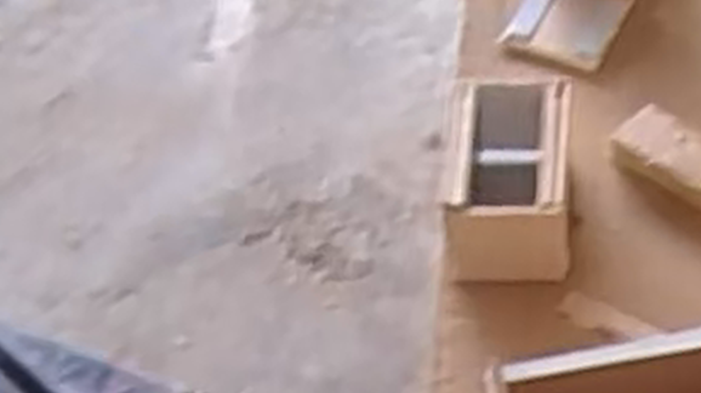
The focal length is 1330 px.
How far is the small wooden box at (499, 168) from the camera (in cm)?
65.3
